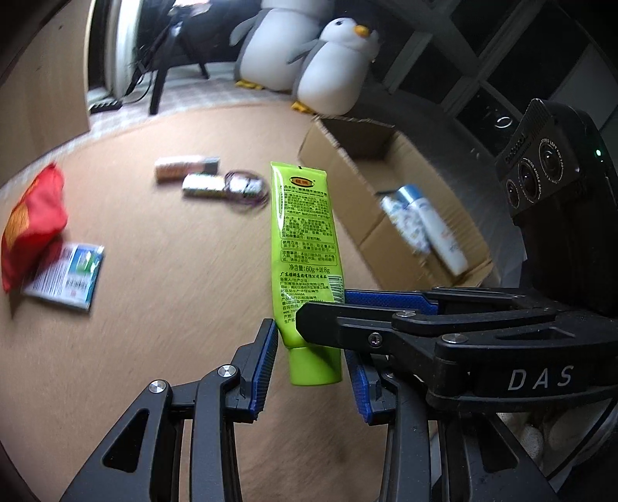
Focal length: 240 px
Prompt: Say which is more distant from the camera: the point at column 396, row 196 or the point at column 134, row 174.
[A] the point at column 396, row 196
[B] the point at column 134, row 174
Response: [A]

Prompt: How far does the camera sit from the point at column 140, row 174?
[A] 0.111m
[B] 0.201m
[C] 0.062m
Response: [B]

Prompt: Determine whether the point at column 300, row 380 is positioned at a distance of less than 0.2m from the camera.
[A] No
[B] Yes
Response: [B]

Prompt: How far apart, point to point, are the point at column 192, row 329 and the point at column 468, row 145?
[A] 0.702m
[B] 1.275m
Response: [B]

Prompt: Tell me whether the point at column 170, row 159 is closer to the camera than the point at column 468, row 145.
[A] No
[B] Yes
Response: [B]

Prompt: Could you tell me how far apart the point at column 134, row 174 and the point at column 170, row 159 really are?
[A] 0.104m
[B] 0.049m
Response: [B]

Prompt: From the camera, how far is the point at column 192, row 329?
[A] 0.097m
[B] 0.160m
Response: [B]

Prompt: In the actual world, the point at column 140, row 174 is how far from the point at column 300, row 380?
[A] 0.150m
[B] 0.260m
Response: [B]

